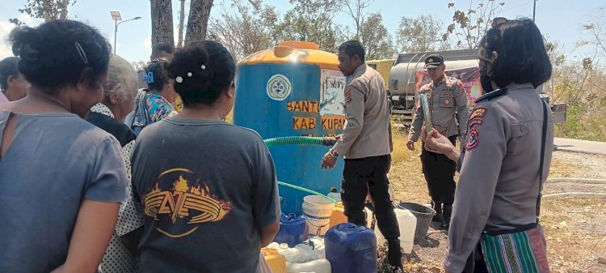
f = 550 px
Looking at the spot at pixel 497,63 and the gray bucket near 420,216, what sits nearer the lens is the spot at pixel 497,63.
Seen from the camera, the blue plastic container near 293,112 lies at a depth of 4.71 metres.
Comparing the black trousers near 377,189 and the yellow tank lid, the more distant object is the yellow tank lid.
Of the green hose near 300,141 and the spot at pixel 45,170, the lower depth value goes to the spot at pixel 45,170.
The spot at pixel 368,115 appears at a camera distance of 3.92 metres.
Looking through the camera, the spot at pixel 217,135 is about 2.26 metres away.
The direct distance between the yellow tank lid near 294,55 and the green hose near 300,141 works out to 0.80 metres.
